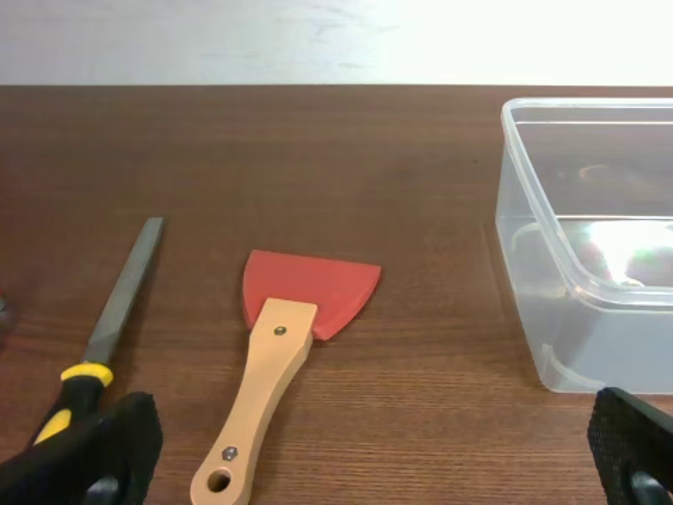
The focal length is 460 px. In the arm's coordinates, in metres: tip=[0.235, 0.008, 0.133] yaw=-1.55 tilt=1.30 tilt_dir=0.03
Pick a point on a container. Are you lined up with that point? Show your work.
Container: at (662, 209)
Where the gripper would land if it went straight down: below the picture
Error right in the picture ≈ 0.223 m
Error up in the picture ≈ 0.244 m
Picture right, in the arm's axes = (cos(yaw), sin(yaw)) = (cos(-1.55), sin(-1.55)) = (0.021, -1.000)
Picture up, in the arm's axes = (-sin(yaw), cos(yaw)) = (1.000, 0.021)
Move = error right × picture right + error up × picture up = 0.223 × (0.021, -1.000) + 0.244 × (1.000, 0.021) = (0.249, -0.218) m
New position = tip + move = (0.235, 0.008) + (0.249, -0.218) = (0.484, -0.210) m
Length of the move = √(0.249² + (-0.218)²) = 0.331 m
Lined up (within 0.02 m)? 0.331 ≥ 0.02, so no
